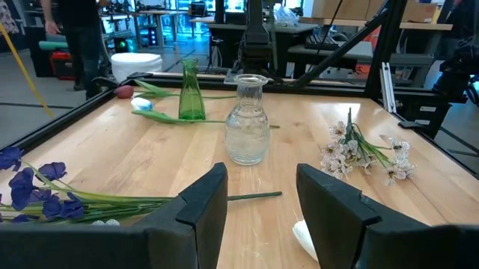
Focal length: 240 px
Prompt: Tell me whether the jaws would still fall short of the purple bloom at 20,183 once pushed 37 millimetres along their axis.
Response: yes

Prompt: quick check: the purple bloom at 20,183 left or right of the tool tip
Response: left

Prompt: How far is the purple blossom at 72,208 from where the fingertips are (mm)? Number only.
Response: 228

